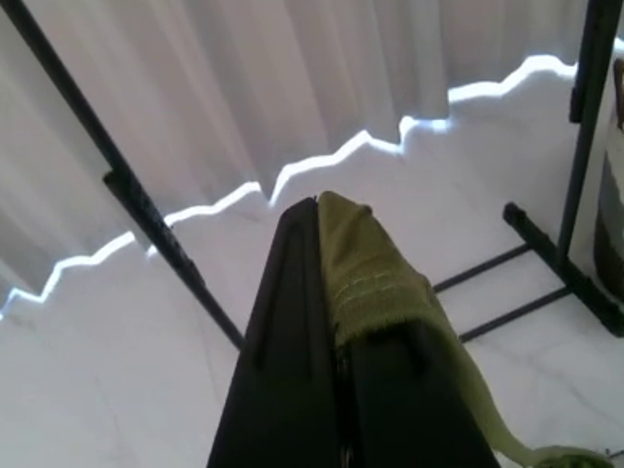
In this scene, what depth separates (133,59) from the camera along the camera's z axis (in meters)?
1.24

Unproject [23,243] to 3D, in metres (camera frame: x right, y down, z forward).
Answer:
(-0.863, 0.030, 1.510)

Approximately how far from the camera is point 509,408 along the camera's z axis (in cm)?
108.6

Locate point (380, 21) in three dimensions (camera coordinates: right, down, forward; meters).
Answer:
(0.177, -0.554, 1.378)

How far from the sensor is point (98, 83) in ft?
4.12

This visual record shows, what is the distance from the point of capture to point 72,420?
1.30 meters

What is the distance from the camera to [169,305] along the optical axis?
4.784 feet

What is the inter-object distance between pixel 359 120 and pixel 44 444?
1.25m

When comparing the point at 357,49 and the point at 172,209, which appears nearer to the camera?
the point at 357,49

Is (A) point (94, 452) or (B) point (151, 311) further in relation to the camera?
(B) point (151, 311)

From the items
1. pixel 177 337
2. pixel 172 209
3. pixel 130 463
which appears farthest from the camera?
pixel 172 209

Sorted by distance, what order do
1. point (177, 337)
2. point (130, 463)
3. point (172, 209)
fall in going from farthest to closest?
1. point (172, 209)
2. point (177, 337)
3. point (130, 463)

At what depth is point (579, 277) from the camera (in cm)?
119.0

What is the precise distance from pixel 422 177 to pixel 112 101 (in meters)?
0.87

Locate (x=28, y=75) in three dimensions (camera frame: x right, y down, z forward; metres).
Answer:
(-0.653, -0.367, 1.160)

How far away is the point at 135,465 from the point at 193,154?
0.83m

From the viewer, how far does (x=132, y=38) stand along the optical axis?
1.20 meters

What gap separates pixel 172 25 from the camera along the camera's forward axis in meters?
1.21

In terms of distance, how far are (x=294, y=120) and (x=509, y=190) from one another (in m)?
0.63

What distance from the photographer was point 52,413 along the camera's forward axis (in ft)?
4.35

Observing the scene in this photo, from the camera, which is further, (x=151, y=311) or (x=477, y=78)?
(x=477, y=78)

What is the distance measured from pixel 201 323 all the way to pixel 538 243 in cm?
86.3

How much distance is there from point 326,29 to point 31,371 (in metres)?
1.24
